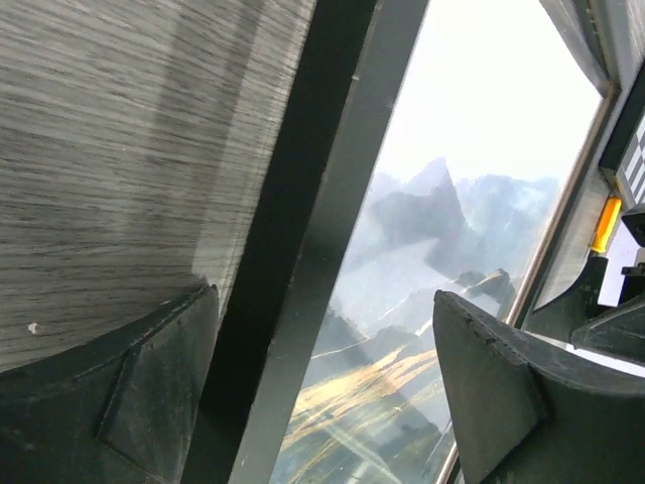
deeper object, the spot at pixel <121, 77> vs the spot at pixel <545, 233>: The spot at pixel <545, 233>
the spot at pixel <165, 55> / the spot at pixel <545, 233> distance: 40.1 cm
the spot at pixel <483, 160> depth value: 25.6 cm
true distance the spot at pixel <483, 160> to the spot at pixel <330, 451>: 19.1 cm
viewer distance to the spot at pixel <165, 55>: 11.5 cm
